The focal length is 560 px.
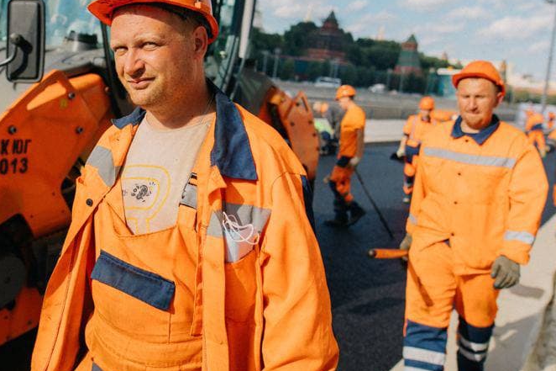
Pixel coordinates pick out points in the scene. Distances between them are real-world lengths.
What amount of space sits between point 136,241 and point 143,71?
48cm

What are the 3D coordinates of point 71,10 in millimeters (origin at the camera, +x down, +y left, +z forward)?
(-1175, 1382, 3523)

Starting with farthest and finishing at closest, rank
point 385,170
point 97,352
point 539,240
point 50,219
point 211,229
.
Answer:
1. point 385,170
2. point 539,240
3. point 50,219
4. point 97,352
5. point 211,229

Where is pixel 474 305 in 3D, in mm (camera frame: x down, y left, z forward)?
(638, -1039, 3337)

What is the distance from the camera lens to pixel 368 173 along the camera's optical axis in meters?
12.7

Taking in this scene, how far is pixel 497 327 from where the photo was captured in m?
4.77

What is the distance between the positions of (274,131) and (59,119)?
5.04ft

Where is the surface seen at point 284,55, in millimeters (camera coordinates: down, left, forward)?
(-17588, -724, 75731)

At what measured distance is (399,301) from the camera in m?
5.36

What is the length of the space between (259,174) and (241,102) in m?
3.24

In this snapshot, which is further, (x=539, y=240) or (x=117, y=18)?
(x=539, y=240)

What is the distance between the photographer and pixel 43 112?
2594mm

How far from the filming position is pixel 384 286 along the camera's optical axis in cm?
569

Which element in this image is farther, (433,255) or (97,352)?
(433,255)

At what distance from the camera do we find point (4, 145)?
2.43m

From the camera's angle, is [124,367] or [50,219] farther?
[50,219]

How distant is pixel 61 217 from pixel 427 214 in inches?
80.2

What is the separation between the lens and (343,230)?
7.62 meters

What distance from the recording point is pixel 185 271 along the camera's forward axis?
4.99 feet

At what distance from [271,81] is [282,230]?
4.08 m

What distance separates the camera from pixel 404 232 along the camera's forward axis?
7.87 meters

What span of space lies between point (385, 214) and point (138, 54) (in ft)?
25.4

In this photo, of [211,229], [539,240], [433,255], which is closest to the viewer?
[211,229]
